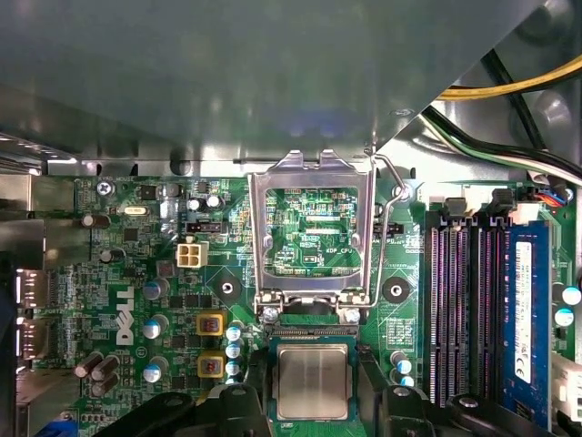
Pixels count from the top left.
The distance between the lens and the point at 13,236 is 0.132 m.
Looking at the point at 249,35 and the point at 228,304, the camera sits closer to the point at 249,35.
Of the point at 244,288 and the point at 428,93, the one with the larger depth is the point at 244,288.
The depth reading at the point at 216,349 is 0.159 m.
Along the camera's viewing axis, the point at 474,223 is 0.150 m out.
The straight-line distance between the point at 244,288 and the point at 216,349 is 0.030 m.
